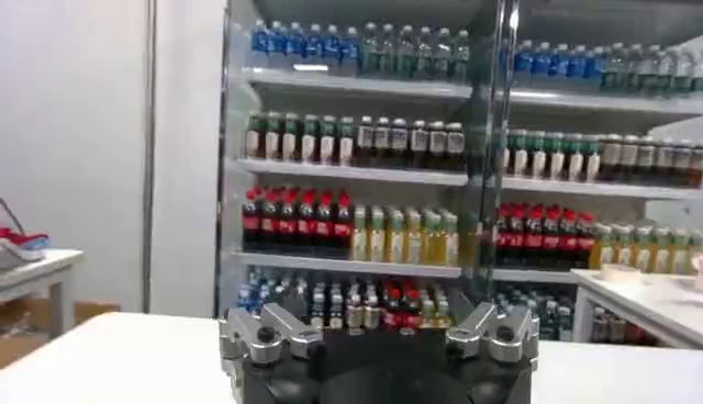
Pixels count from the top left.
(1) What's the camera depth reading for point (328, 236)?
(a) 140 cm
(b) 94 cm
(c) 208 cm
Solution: a
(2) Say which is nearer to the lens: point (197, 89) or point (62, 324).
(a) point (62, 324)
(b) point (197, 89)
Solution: a
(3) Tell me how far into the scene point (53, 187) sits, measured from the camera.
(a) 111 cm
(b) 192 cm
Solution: b
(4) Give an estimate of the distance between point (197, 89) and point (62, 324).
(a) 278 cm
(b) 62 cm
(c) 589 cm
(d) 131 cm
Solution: d
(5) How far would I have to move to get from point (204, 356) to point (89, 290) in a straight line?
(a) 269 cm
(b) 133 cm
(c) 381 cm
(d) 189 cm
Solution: d
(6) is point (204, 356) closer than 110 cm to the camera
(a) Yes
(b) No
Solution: a
